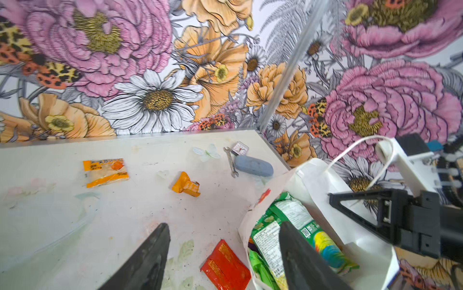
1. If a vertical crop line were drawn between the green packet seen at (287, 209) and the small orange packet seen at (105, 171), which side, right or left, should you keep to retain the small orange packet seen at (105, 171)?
left
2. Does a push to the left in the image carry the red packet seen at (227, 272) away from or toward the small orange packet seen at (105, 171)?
toward
